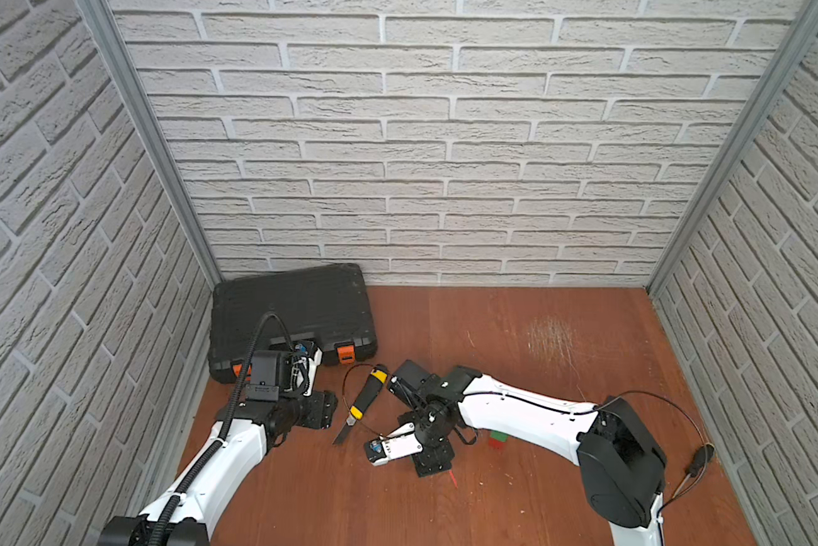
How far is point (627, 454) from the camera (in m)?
0.54
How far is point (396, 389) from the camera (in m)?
0.74
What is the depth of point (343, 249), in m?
1.19
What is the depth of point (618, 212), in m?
1.10
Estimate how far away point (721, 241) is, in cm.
101.1
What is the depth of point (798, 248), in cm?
79.8
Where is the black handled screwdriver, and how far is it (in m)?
(706, 451), 0.910 m
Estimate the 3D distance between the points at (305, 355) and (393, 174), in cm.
48.0
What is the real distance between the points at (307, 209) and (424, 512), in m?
0.73
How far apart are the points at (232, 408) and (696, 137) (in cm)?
103.7
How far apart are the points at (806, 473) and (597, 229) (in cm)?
65.0
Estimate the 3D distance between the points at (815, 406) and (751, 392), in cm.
14.6
